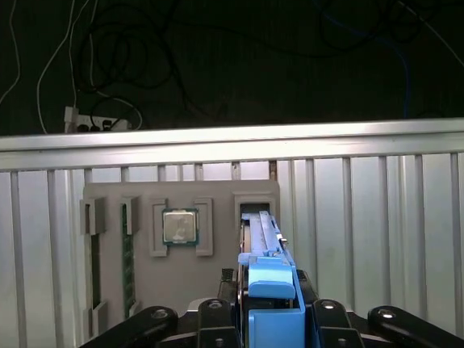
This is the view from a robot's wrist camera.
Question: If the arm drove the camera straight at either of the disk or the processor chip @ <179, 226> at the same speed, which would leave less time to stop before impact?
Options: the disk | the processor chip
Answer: the disk

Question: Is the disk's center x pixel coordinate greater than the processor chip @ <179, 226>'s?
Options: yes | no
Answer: yes

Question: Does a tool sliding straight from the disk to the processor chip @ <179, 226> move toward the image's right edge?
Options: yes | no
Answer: no

